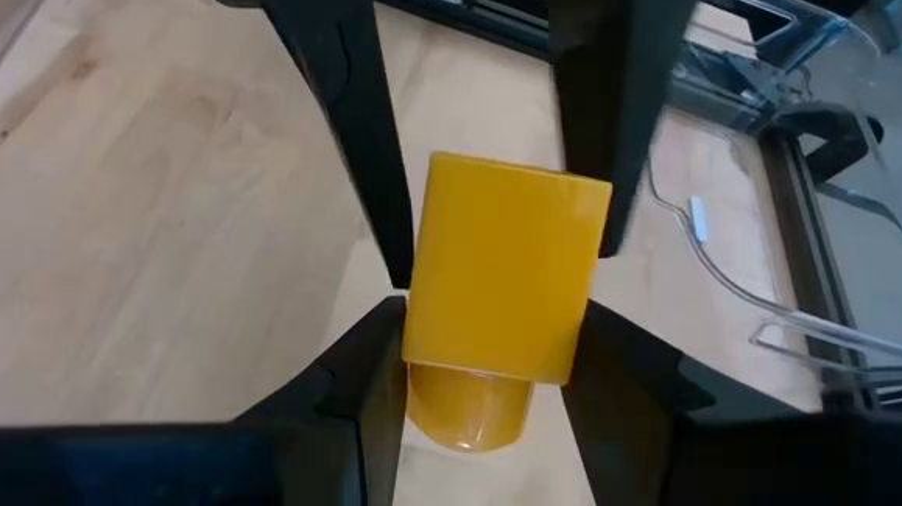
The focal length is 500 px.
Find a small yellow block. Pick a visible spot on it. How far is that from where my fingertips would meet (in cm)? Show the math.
Where the fingertips would meet: pixel (476, 314), depth ≈ 10.9 cm
Small yellow block: pixel (511, 226), depth ≈ 8.5 cm
Forward = object depth - fingertip depth = 8.5 - 10.9 = -2.4 cm
Right of the fingertips ≈ 0.4 cm
Down from the fingertips ≈ -1.9 cm
Straight-line distance = √(forward² + right² + down²) = √((-2.4)² + 0.4² + (-1.9)²) = 3.1 cm
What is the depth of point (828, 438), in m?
0.038
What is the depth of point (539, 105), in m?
0.382
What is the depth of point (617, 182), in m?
0.102
